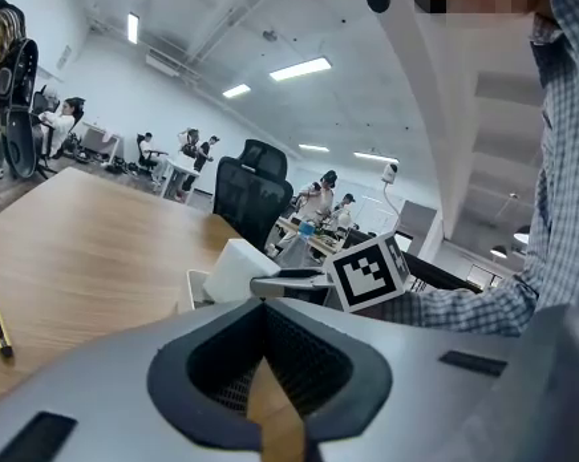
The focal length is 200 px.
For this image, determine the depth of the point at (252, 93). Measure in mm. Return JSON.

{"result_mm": 4769}

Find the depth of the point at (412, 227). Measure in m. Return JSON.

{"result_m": 4.644}

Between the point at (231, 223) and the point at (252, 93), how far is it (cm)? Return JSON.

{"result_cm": 526.9}

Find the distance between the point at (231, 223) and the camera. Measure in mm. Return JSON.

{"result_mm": 1191}

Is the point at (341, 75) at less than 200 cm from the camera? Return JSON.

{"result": false}

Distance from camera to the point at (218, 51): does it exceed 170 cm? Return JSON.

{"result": true}

